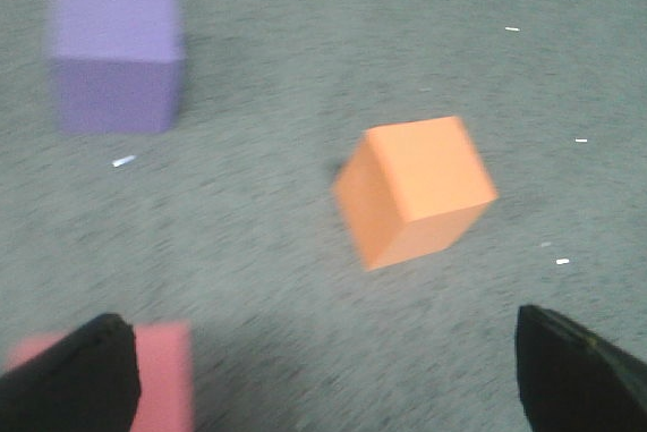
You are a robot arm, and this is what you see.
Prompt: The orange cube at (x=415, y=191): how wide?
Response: Roughly 8.7 cm.

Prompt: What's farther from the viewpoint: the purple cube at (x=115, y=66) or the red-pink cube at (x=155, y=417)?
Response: The purple cube.

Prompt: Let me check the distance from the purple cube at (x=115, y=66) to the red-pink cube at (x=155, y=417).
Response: Roughly 17.6 cm.

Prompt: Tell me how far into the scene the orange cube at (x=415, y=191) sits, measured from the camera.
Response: Roughly 29.2 cm.

